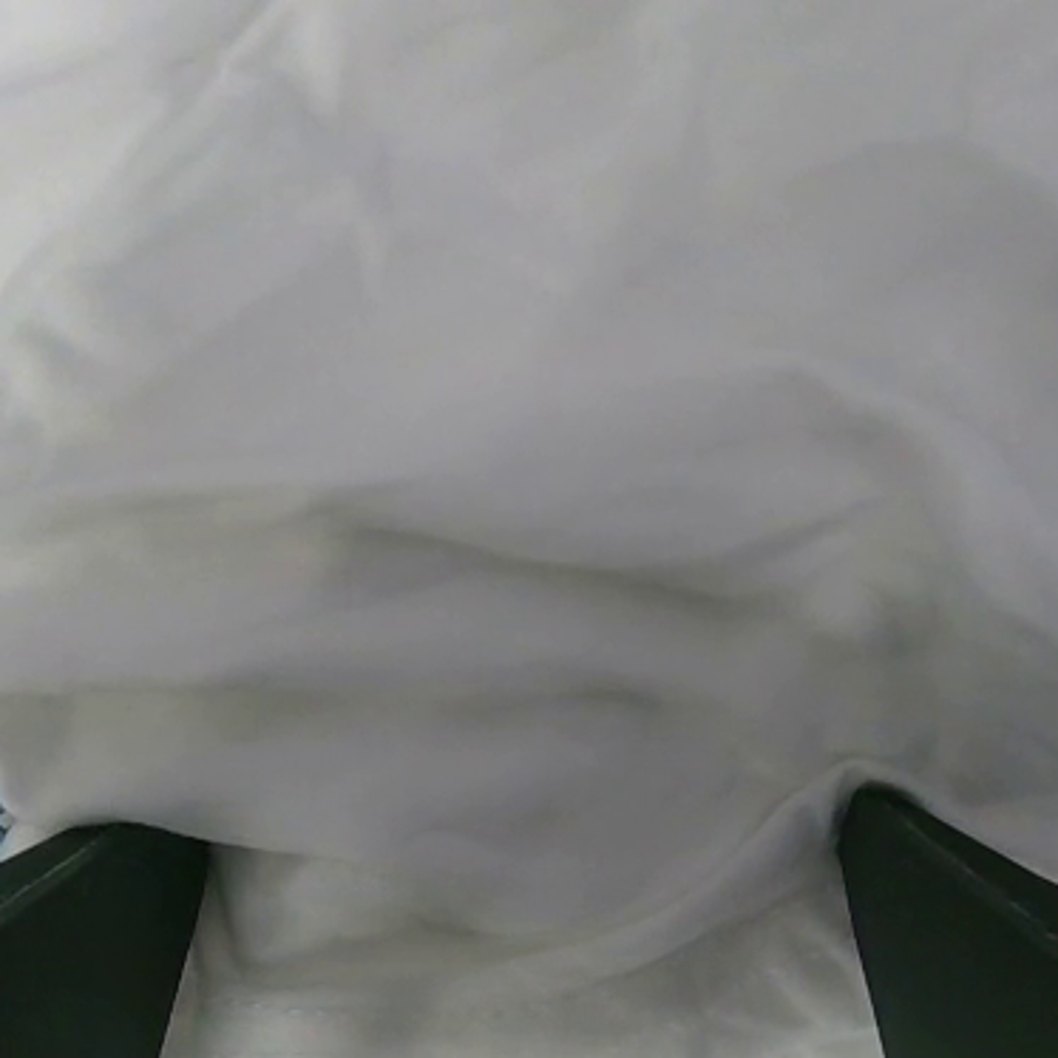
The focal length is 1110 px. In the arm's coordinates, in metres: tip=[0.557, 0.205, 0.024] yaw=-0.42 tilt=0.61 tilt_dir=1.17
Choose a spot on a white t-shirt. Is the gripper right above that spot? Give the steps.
White t-shirt: pixel (563, 421)
Where the gripper would land: (516, 807)
Gap right in the picture ≈ 0.006 m
Gap up in the picture ≈ 0.051 m
Picture right, in the arm's axes = (cos(yaw), sin(yaw)) = (cos(-0.42), sin(-0.42)) = (0.913, -0.408)
Picture up, in the arm's axes = (-sin(yaw), cos(yaw)) = (0.408, 0.913)
Move = gap right · picture right + gap up · picture up = 0.006 · (0.913, -0.408) + 0.051 · (0.408, 0.913) = (0.026, 0.044) m
Target = tip + move = (0.557, 0.205) + (0.026, 0.044) = (0.583, 0.249) m
Length of the move = √(0.026² + 0.044²) = 0.051 m
Lined up (within 0.02 m)? 0.051 ≥ 0.02, so no
